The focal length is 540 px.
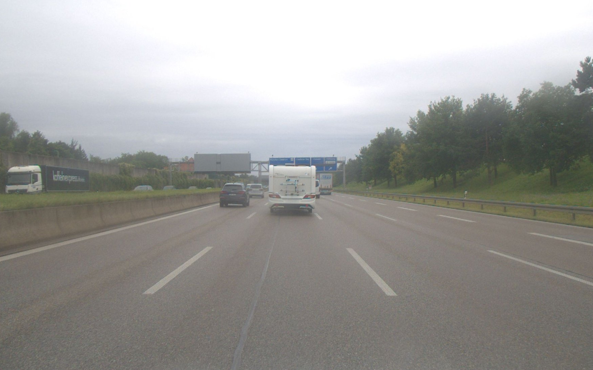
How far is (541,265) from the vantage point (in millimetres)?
10982

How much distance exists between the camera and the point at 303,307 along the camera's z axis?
7.02 metres

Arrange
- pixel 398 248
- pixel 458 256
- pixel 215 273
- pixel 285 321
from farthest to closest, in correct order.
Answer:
pixel 398 248 → pixel 458 256 → pixel 215 273 → pixel 285 321

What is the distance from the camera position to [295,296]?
775cm

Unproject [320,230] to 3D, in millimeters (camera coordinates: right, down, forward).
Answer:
(851, 1528, 19210)

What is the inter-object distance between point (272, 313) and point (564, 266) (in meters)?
7.14

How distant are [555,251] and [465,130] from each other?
2611 inches

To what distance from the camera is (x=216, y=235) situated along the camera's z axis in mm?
16805

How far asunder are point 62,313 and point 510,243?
12.7 m

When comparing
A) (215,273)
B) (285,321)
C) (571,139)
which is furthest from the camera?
(571,139)

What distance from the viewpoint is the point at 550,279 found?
30.4 feet

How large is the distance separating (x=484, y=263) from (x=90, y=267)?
780cm

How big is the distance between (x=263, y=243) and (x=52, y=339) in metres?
9.73

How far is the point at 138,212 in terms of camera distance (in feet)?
75.9

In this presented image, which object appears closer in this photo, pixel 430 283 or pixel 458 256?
pixel 430 283

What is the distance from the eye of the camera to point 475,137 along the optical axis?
73863 millimetres

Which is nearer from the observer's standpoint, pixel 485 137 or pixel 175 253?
pixel 175 253

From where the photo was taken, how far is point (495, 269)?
34.4ft

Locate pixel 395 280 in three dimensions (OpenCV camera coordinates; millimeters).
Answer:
(1646, 1519, 9086)

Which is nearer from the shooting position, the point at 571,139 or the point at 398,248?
the point at 398,248

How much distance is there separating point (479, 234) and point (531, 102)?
38.4 m

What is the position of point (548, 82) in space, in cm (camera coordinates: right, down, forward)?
(2466, -960, 5309)

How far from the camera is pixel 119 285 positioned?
8345mm
